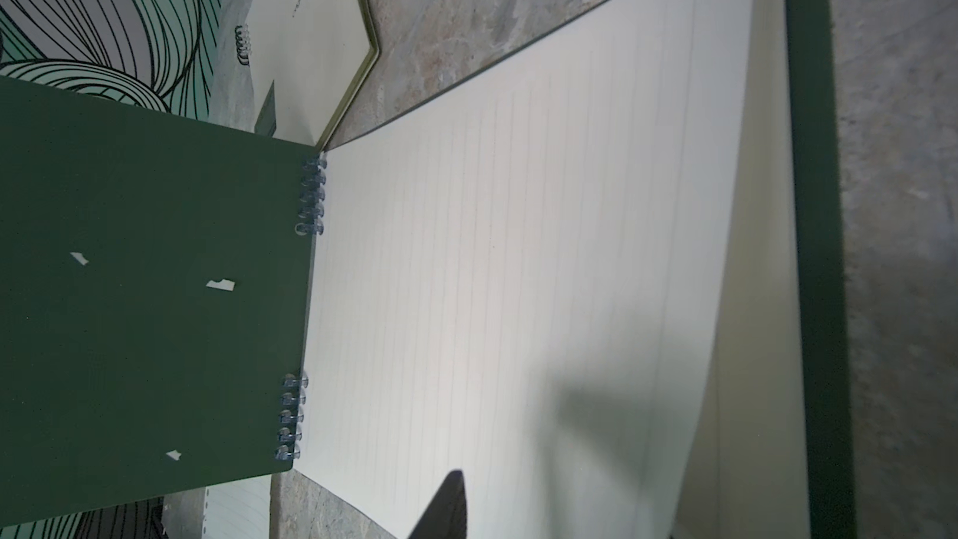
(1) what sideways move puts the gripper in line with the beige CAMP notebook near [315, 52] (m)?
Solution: left 0.158
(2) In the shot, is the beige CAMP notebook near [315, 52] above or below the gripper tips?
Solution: Above.
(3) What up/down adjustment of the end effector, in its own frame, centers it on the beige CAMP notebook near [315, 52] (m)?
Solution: up 0.090
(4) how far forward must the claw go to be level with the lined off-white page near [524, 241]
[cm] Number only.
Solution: 6.2
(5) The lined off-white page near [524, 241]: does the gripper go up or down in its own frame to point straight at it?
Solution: up
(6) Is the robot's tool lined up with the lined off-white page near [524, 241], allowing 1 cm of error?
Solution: No.
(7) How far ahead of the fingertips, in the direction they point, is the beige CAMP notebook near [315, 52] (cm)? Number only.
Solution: 25.8
